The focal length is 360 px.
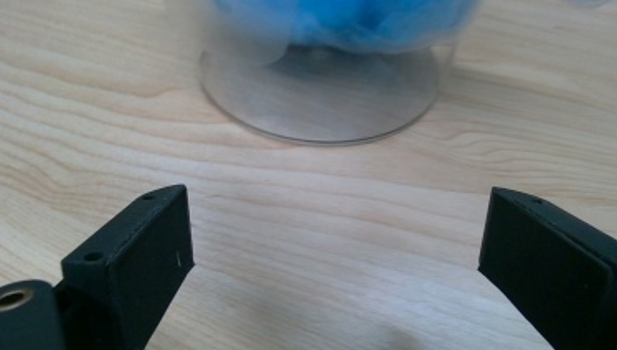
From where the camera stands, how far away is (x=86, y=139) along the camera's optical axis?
0.548 feet

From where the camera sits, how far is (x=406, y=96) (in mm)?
195

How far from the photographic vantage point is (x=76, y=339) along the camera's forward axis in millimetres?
58

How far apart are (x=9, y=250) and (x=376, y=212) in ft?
0.469

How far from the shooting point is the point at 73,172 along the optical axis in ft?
0.510

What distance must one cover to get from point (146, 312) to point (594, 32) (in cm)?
31.6

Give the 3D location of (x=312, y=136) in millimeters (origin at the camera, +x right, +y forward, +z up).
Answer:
(2, 174, 19)

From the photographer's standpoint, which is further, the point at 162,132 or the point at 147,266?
the point at 162,132

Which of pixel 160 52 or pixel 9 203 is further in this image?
pixel 160 52

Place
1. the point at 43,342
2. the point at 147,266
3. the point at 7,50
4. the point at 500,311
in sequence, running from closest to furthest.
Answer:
the point at 43,342 → the point at 147,266 → the point at 500,311 → the point at 7,50

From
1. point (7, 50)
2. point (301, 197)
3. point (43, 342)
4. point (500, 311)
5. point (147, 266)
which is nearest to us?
point (43, 342)

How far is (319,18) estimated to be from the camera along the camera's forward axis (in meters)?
0.157

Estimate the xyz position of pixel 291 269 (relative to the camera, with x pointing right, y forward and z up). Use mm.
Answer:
(-6, 133, -35)

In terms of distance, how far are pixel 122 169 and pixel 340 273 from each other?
10.5 cm

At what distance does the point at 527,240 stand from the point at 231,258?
97mm

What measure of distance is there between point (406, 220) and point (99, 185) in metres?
0.131

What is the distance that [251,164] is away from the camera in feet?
0.532

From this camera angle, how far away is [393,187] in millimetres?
158

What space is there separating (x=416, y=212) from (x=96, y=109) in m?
0.163

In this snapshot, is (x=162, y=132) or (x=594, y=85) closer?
(x=162, y=132)

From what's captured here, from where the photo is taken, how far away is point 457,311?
0.126 metres

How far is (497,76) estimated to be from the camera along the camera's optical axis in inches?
8.29

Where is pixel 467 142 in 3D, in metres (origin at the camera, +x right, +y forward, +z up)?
(0.078, 0.177, 0.016)
